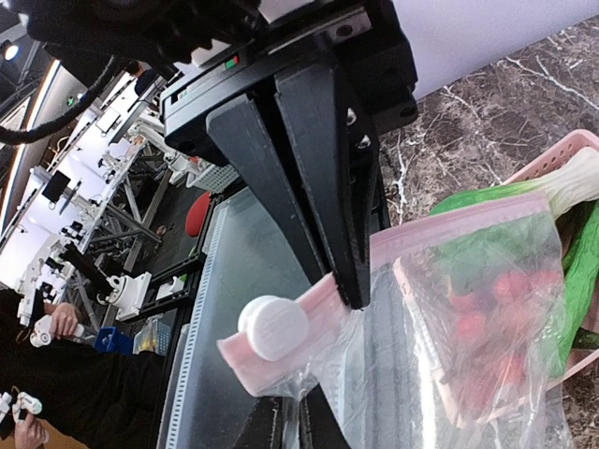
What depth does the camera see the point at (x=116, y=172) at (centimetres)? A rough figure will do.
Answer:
Around 348 cm
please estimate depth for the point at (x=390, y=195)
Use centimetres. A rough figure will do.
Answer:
Around 53 cm
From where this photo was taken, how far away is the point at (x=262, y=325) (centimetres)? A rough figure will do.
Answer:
Around 8 cm
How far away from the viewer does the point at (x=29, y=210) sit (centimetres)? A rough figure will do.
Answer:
Around 294 cm
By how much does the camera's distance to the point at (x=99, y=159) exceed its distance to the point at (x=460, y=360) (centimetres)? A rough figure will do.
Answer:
Around 323 cm
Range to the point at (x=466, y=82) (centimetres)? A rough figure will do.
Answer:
Around 55 cm
